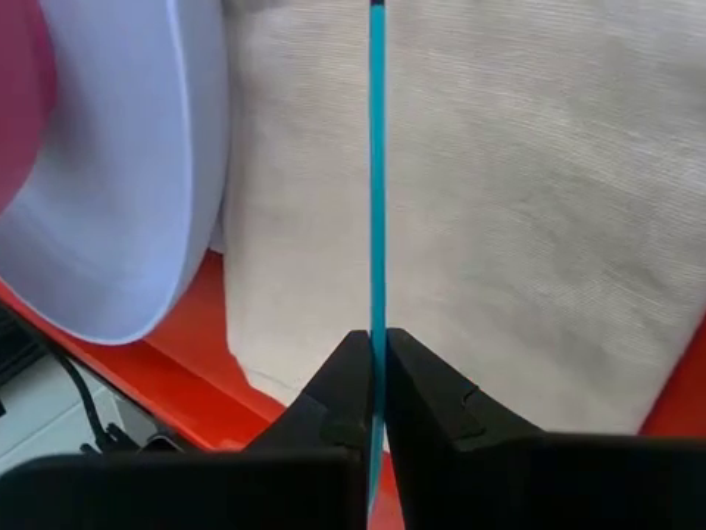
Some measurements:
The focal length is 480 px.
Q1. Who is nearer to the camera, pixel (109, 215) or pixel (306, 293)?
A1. pixel (306, 293)

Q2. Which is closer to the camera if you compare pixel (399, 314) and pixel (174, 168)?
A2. pixel (399, 314)

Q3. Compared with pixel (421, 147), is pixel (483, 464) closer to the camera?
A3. yes

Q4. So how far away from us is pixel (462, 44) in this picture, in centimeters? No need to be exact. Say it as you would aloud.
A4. nine centimetres

